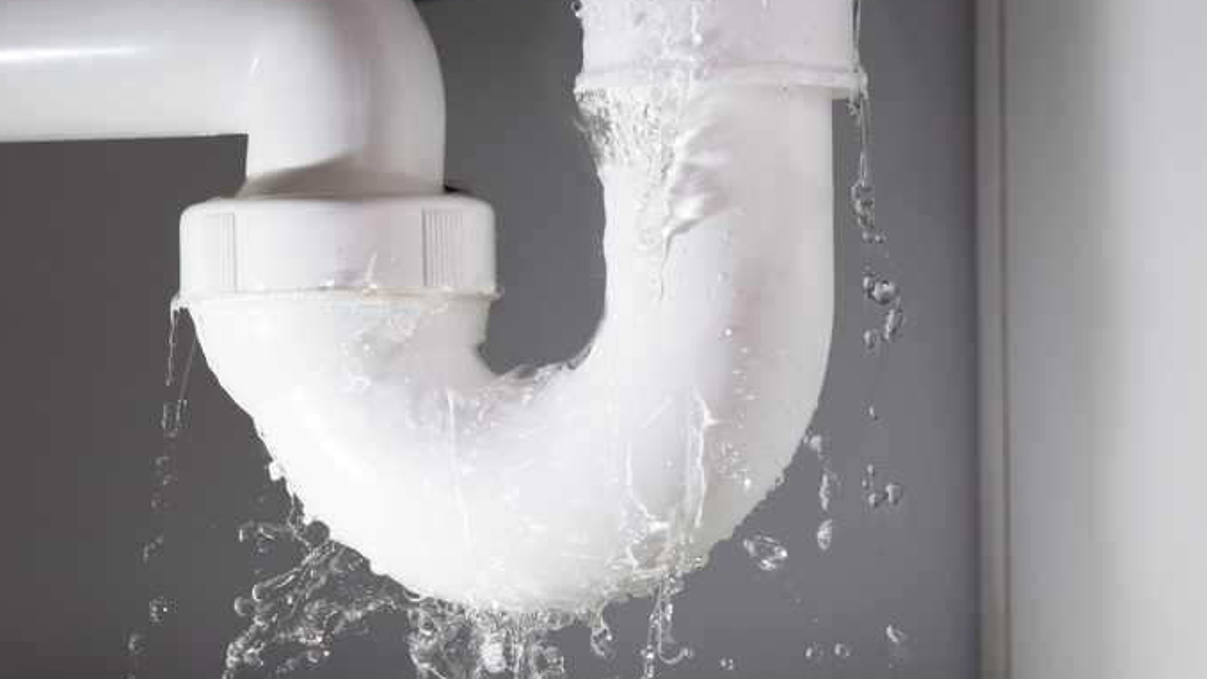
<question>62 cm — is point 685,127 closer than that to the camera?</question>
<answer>yes</answer>
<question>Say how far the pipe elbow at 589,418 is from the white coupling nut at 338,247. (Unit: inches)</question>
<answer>~2.3 in</answer>
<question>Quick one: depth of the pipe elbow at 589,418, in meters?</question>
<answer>~0.355 m</answer>
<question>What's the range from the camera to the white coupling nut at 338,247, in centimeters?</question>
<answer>~35.2 cm</answer>
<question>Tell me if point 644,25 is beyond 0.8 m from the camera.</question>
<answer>no</answer>
